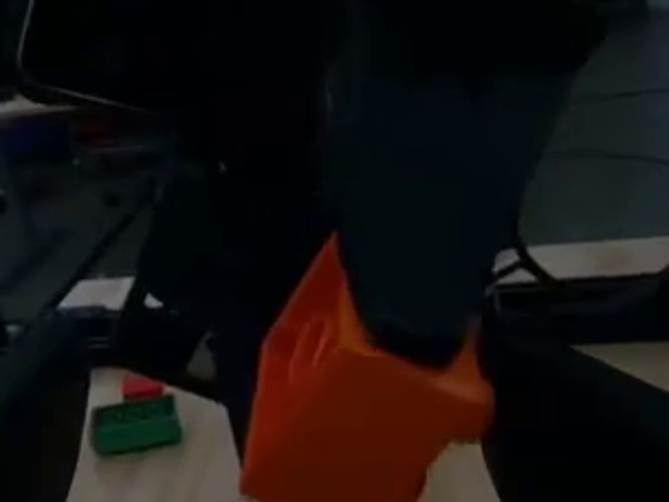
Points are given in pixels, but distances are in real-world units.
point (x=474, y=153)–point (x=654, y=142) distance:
383.0 cm
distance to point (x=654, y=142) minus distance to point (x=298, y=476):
350.5 cm
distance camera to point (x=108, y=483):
47.0 cm
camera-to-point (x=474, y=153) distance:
10.2 cm
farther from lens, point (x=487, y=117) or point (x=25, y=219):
Point (x=25, y=219)
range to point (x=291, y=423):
9.4 cm
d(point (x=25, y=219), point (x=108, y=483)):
333.4 cm
